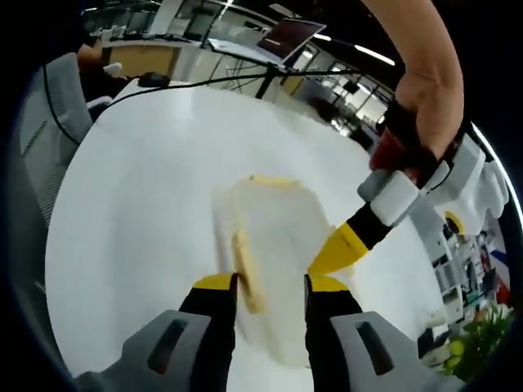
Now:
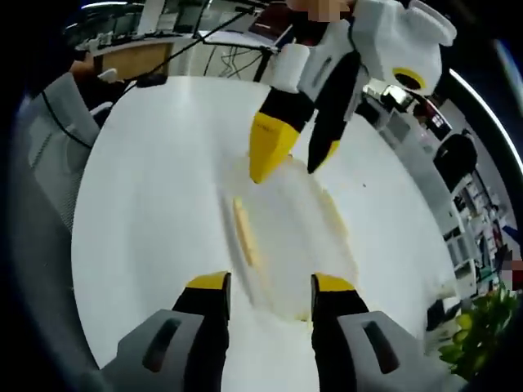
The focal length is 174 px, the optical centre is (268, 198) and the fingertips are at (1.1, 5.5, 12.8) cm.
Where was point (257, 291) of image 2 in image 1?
[252, 327]
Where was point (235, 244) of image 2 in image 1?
[227, 268]
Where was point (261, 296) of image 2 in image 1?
[258, 333]
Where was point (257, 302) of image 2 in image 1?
[252, 339]
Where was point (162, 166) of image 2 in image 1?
[153, 175]
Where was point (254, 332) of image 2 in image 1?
[249, 370]
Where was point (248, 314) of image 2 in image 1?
[243, 351]
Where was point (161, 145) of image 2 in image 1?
[154, 152]
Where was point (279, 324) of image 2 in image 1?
[274, 370]
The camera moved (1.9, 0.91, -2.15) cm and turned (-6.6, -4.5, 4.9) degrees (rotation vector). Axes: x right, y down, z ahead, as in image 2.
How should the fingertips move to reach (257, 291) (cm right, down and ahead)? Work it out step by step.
Match in image 1: (252, 327)
Lens distortion: noticeable, but triangulation still works here
Without the rotation = (252, 327) rotated by (6.6, 4.5, -4.9) degrees = (276, 298)
Shift in x = 276 - 257 = 19 px
Pixels from centre = 276 - 268 = 8 px
Depth = (focal length · move right - pixels from centre · move ahead) / shift = (174 · 1.9 - 8 · (-2.15)) / 19 = (330.6 - (-17.2)) / 19 = 347.8 / 19 = 18.3 cm
Right of the camera ≈ -1.4 cm
Down from the camera ≈ 11.0 cm
Offset = (right, down, depth) - fingertips = (-1.4, 11.0, 18.3) - (1.1, 5.5, 12.8) = (-2.5, 5.5, 5.5) cm
If I closed now, would that point be between the fingertips? no
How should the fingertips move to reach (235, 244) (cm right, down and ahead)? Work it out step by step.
Match in image 1: (227, 268)
Lens distortion: too large to triangulate
Estimated depth ≈ 20.3 cm
Right of the camera ≈ -4.0 cm
Down from the camera ≈ 5.6 cm
Offset = (right, down, depth) - fingertips = (-4.0, 5.6, 20.3) - (1.1, 5.5, 12.8) = (-5.1, 0.1, 7.5) cm
If I closed now, would that point be between the fingertips? no
